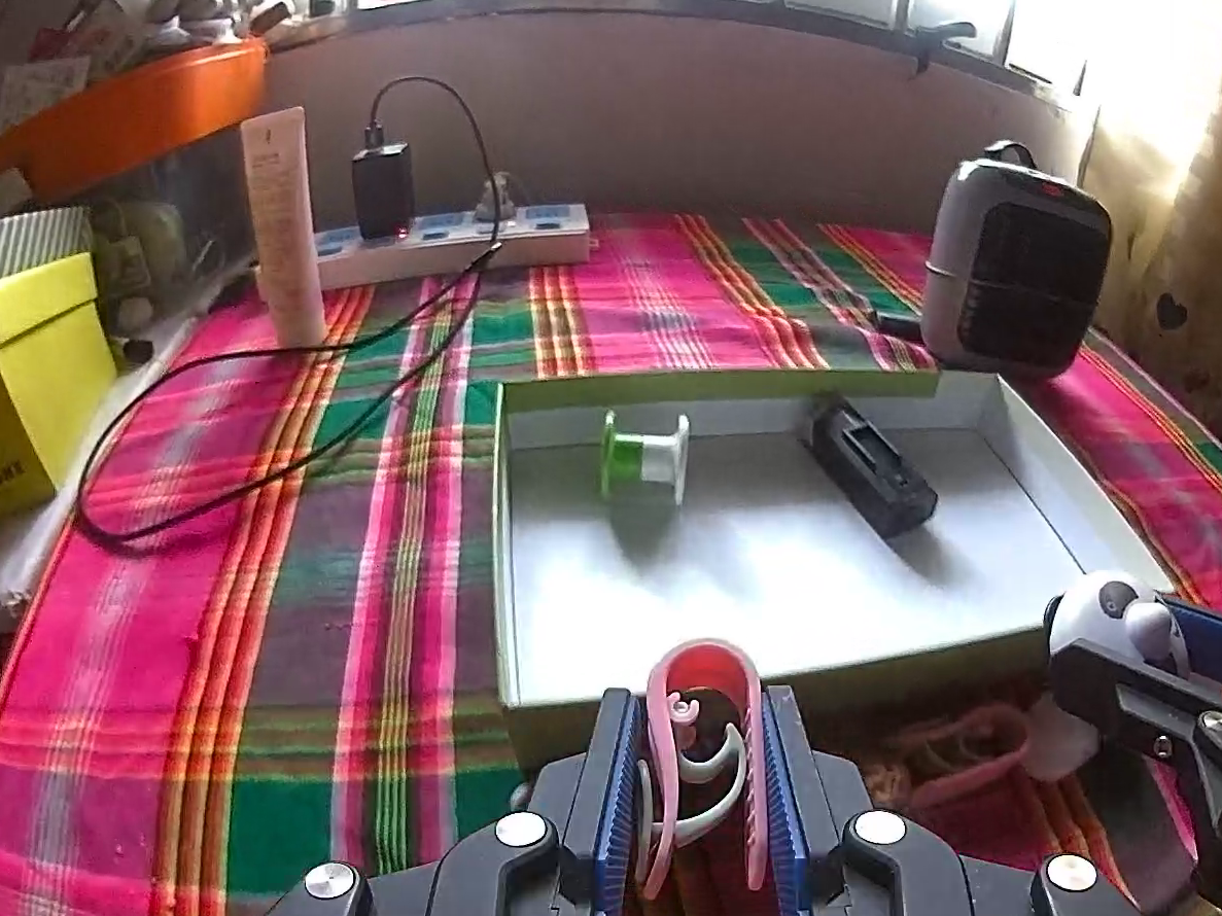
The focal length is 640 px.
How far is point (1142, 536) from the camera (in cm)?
27.2
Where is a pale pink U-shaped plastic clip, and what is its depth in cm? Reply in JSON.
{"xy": [704, 665], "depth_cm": 12.0}
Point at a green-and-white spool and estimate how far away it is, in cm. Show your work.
Pixel: (630, 456)
Edges: (600, 453), (686, 459)
Size in pixels = sqrt((686 - 600)^2 + (459 - 453)^2) = 86 px
Physical size: about 3.1 cm
Distance from the camera = focal length * physical size / size in pixels = 640 * 3.1 / 86 = 23.1 cm
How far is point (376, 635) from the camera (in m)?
0.193
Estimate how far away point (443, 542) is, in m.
0.223
